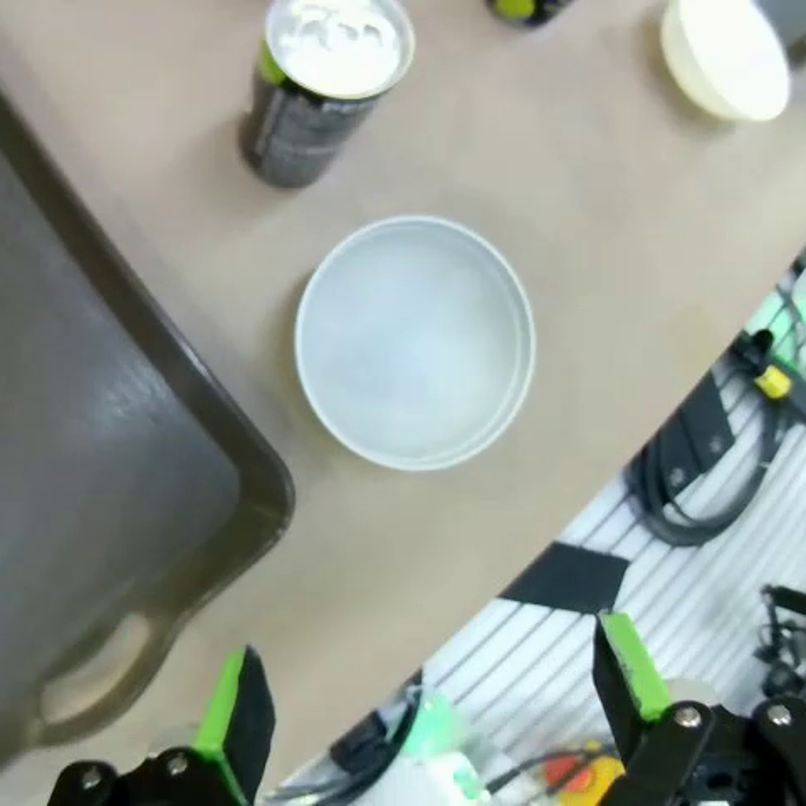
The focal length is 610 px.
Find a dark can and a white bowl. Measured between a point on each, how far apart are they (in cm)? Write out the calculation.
Dark can: pixel (334, 54), depth ≈ 18.0 cm
White bowl: pixel (412, 323), depth ≈ 31.0 cm
Offset across the image ≈ 8.0 cm
Depth offset = 31.0 − 18.0 = 13.0 cm
Distance = √(offset across the image² + depth offset²) = √(8.0² + 13.0²) = 15.3 cm
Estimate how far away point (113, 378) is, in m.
0.264
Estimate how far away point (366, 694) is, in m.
0.315
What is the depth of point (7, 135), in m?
0.231
